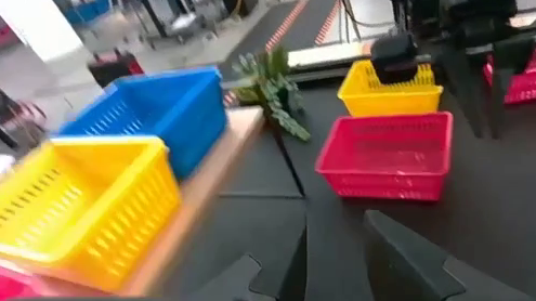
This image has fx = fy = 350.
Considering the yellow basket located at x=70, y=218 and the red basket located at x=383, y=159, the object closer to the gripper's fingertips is the yellow basket.
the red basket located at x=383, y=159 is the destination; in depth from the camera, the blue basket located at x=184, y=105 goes farther
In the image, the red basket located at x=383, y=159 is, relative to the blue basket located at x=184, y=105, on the right.
